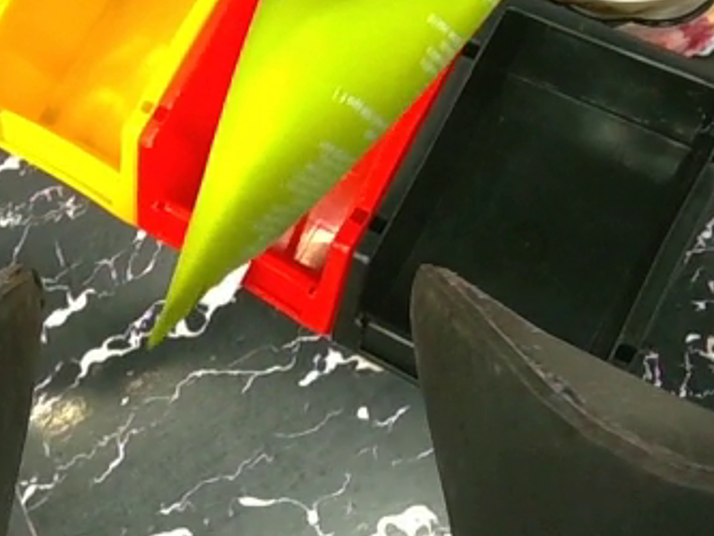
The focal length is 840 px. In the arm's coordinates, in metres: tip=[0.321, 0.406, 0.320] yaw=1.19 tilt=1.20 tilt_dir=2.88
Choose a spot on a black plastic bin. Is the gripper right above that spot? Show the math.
Black plastic bin: at (571, 153)
Where the gripper would land: (230, 292)
Offset right in the picture ≈ 0.090 m
Offset up in the picture ≈ 0.119 m
Picture right, in the arm's axes = (cos(yaw), sin(yaw)) = (cos(1.19), sin(1.19)) = (0.372, 0.928)
Picture up, in the arm's axes = (-sin(yaw), cos(yaw)) = (-0.928, 0.372)
Move = offset right × picture right + offset up × picture up = 0.090 × (0.372, 0.928) + 0.119 × (-0.928, 0.372) = (-0.077, 0.128) m
Goal = tip + move = (0.321, 0.406) + (-0.077, 0.128) = (0.244, 0.534) m
Distance to move = √((-0.077)² + 0.128²) = 0.149 m
Lined up (within 0.02 m)? 0.149 ≥ 0.02, so no
